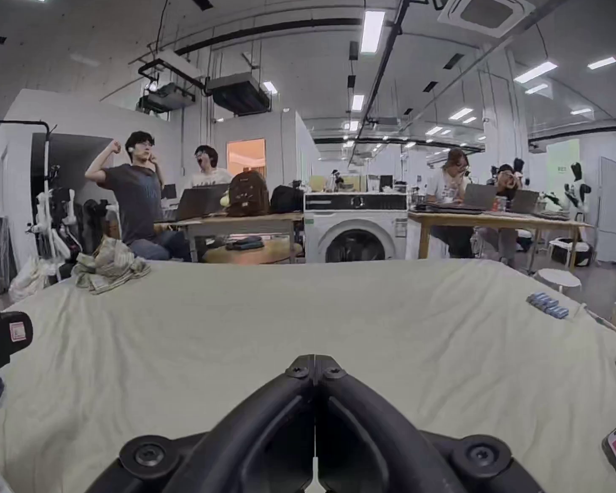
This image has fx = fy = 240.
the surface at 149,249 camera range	1.392 m
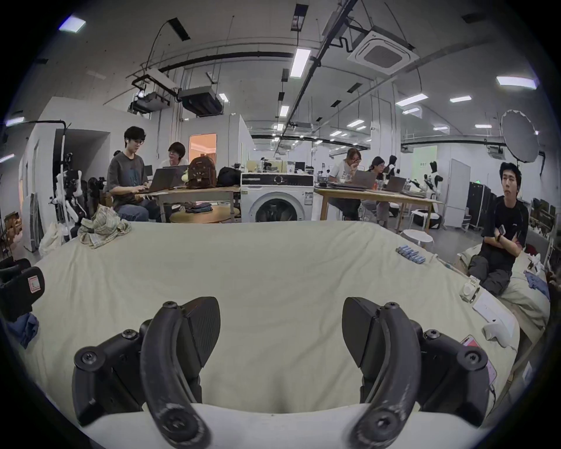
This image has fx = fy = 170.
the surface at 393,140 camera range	4.857 m
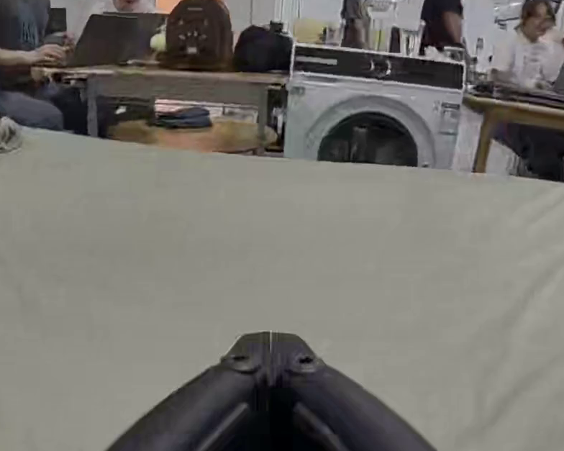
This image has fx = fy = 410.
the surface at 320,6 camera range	6.890 m
